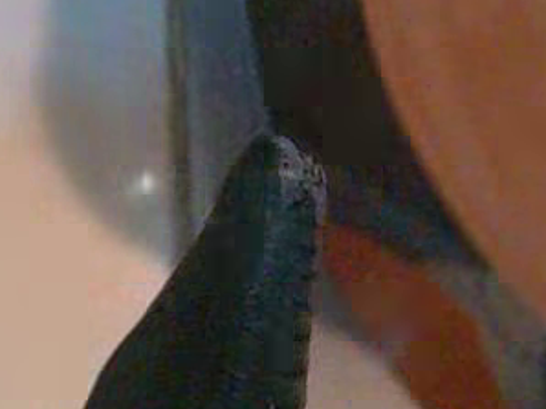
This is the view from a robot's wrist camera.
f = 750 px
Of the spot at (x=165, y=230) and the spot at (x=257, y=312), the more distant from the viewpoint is the spot at (x=165, y=230).
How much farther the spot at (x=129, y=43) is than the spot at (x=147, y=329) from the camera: 14.4 centimeters.
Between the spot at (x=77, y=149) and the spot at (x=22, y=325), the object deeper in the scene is the spot at (x=77, y=149).
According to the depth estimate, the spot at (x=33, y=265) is 15.3 centimeters from the camera.
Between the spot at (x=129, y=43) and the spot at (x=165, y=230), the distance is 6.4 centimeters.
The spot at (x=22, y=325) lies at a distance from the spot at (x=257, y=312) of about 8.9 centimeters.
